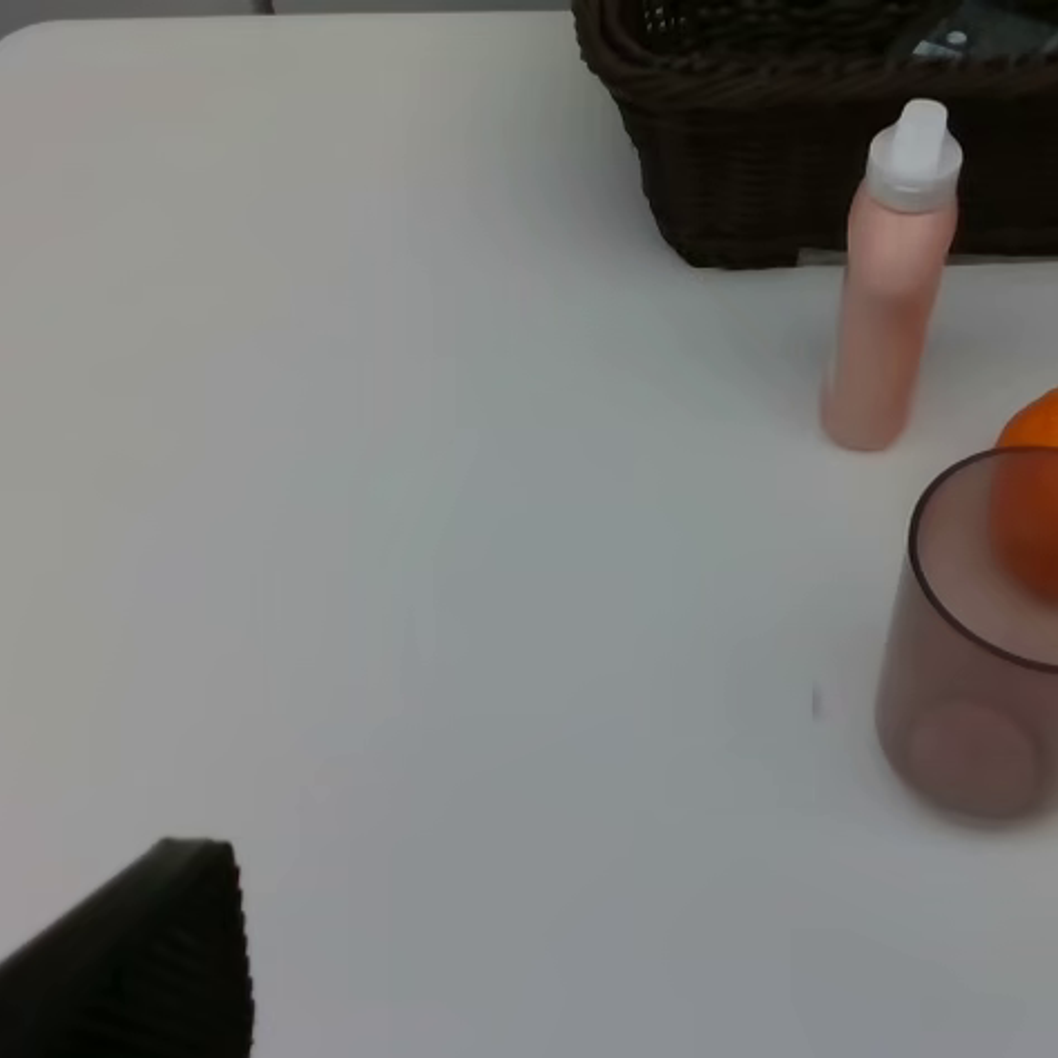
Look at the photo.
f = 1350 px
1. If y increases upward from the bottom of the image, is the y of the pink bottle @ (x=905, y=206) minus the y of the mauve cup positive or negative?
positive
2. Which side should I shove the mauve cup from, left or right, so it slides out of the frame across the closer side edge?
left
